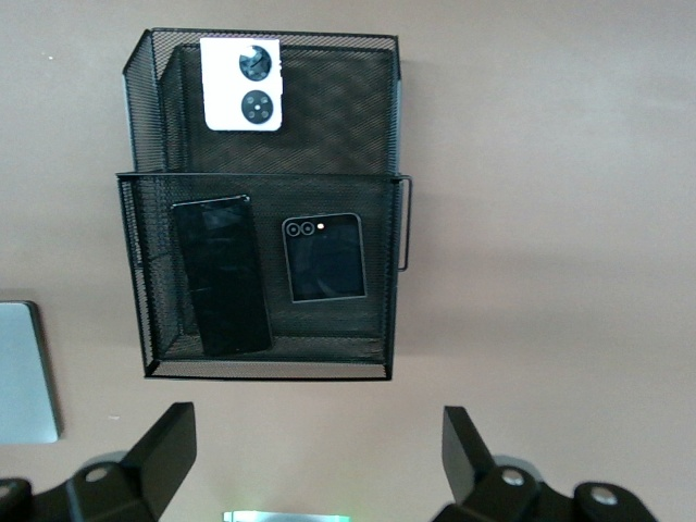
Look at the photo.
offset fingertips→the slab, gripper frame, all three axes
(Unit: metres) Positive means right and up and forward.
Answer:
-0.107, 0.021, 0.238
What's the along-axis gap between the gripper tips and the small black phone located at (323, 258)? (Unit: metres)
Answer:
0.233
What do the fingertips have to move, sideways, up/down and forward/back, to reach the white phone located at (241, 84)? (Unit: metres) Positive means right and up and forward.
Answer:
-0.092, 0.202, 0.266
Up or down, and how much, to bring the fingers in line with the small black phone located at (323, 258) in the wrist camera picture? (Unit: metres) Count up as positive.
Answer:
0.037
